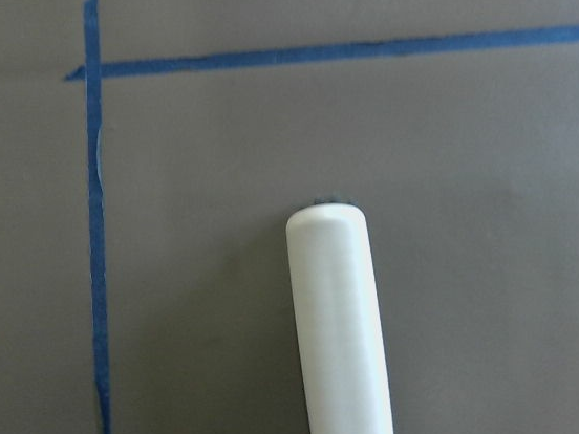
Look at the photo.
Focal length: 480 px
Estimate, in the real 3D scene, the distance from pixel [35, 148] to pixel [551, 202]. -> 314 mm.
Estimate, in the real 3D scene, the distance from pixel [130, 204] to pixel [458, 160]. -> 200 mm.
Estimate, in the real 3D scene, the distance from pixel [388, 112] to pixel [248, 226]. -> 108 mm.
I'd like the distance from the camera to pixel [102, 177]. -> 306 mm.
Checking: how far is pixel [388, 112] from my camera right now? -> 284 mm.
Determine whether pixel [130, 204] is positioned at a distance of less than 100 mm from the camera. (Y/N) -> N.
Does the gap between the lens and pixel [35, 148] exceed 700 mm? (Y/N) -> N.
